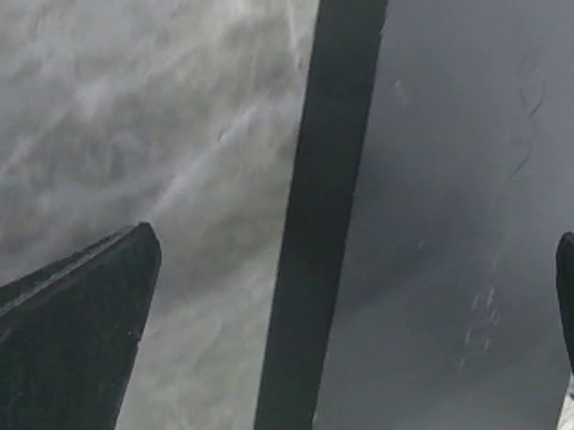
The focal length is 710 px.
Depth of the point at (420,126) from the viewer? In centimeters, please. Leave out the unit.
Answer: 15.4
Distance of the point at (264,229) relative to the point at (420,126)? In centimeters, please. Leave out the unit.
Answer: 4.6
Depth comparison between the point at (82,356) and the point at (433,265): which is farther?
Answer: point at (433,265)
What's the camera's distance to the point at (500,156)? In centimeters, please. Leave out the unit.
Answer: 17.0
What's the distance between the point at (500,156) and the point at (433,265)? In centimeters, please. Leave out the unit.
Answer: 3.2
Checking: how far is the point at (160,307) from my camera right now? In centimeters, please. Leave out the unit.
Answer: 16.8
Can you tell how far the point at (264,229) is from the camera? In centimeters, please. Leave out the unit.
Answer: 17.4
